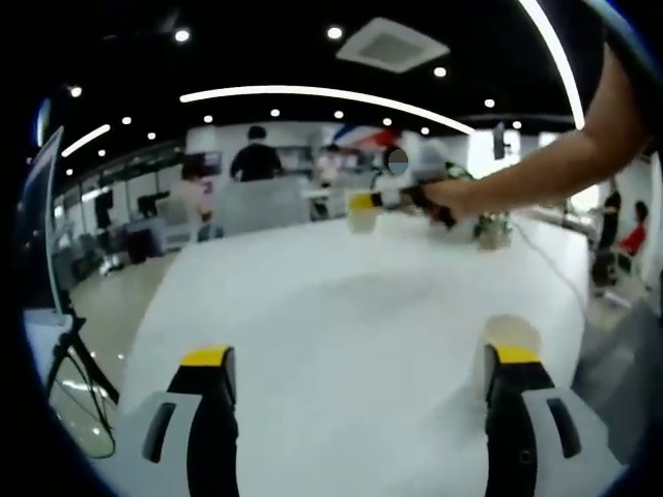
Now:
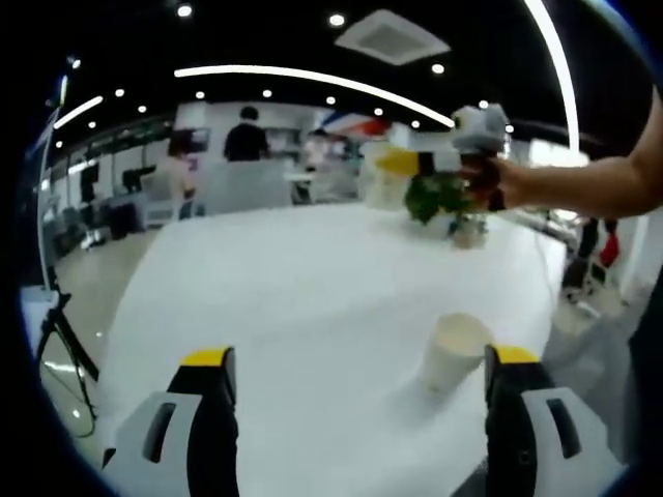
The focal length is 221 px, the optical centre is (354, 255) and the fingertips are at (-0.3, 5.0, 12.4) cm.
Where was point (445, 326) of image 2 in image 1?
[492, 329]
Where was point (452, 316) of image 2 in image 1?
[498, 318]
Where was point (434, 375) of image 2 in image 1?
[482, 382]
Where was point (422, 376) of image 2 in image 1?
[467, 384]
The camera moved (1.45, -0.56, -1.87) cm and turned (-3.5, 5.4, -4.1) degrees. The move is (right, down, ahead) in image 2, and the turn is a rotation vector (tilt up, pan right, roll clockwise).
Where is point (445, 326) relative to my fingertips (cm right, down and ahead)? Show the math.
In image 1: (492, 329)
Lens distortion: too large to triangulate
Estimated depth: about 22.6 cm
Right of the camera: about 10.4 cm
Down from the camera: about 8.1 cm
Offset = (right, down, depth) - fingertips = (10.4, 8.1, 22.6) - (-0.3, 5.0, 12.4) = (10.7, 3.1, 10.2) cm
Between the fingers? no
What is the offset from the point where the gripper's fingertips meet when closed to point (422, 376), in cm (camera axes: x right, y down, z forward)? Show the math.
In image 1: (467, 384)
Lens distortion: too large to triangulate
Estimated depth: about 24.5 cm
Right of the camera: about 8.8 cm
Down from the camera: about 15.7 cm
Offset = (right, down, depth) - fingertips = (8.8, 15.7, 24.5) - (-0.3, 5.0, 12.4) = (9.1, 10.7, 12.1) cm
Between the fingers? no
